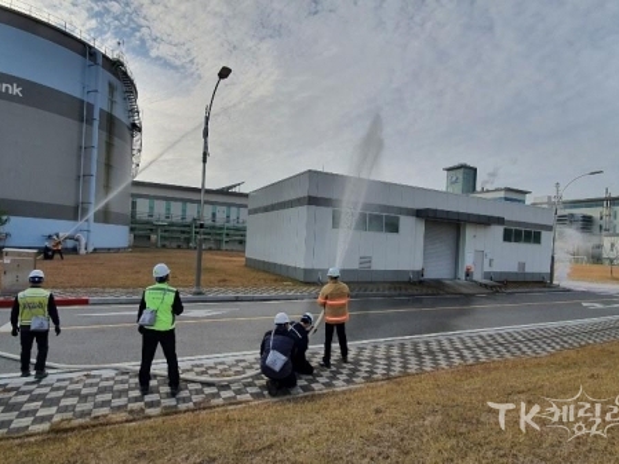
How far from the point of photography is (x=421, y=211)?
85.1 ft

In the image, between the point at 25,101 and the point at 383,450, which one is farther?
the point at 25,101

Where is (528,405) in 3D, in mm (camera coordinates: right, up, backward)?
(2718, -2158, -4945)

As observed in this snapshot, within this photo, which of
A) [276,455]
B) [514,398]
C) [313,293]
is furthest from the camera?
[313,293]

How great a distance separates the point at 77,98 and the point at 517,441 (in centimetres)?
4185

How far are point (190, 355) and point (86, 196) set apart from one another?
34.1m

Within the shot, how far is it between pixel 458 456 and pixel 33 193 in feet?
126

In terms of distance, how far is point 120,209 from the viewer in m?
42.8

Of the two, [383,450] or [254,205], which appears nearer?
[383,450]

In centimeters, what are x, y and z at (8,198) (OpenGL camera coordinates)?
(-2456, 270, -3121)

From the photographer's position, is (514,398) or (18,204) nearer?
(514,398)

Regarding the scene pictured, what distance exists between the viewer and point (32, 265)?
1431 cm

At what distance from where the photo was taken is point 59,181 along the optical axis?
34.3m

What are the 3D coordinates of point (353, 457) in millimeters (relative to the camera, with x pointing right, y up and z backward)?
(405, -2088, -3627)

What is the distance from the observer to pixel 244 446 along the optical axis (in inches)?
152

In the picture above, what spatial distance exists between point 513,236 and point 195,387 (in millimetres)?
30734

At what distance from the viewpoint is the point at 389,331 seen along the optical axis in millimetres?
11861

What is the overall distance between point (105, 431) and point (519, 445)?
4429 mm

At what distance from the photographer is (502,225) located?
30.1 meters

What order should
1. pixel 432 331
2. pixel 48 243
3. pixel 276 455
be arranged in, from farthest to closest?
pixel 48 243 > pixel 432 331 > pixel 276 455

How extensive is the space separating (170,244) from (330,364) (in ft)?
210

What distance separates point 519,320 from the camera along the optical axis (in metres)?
15.2

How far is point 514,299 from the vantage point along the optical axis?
22174mm
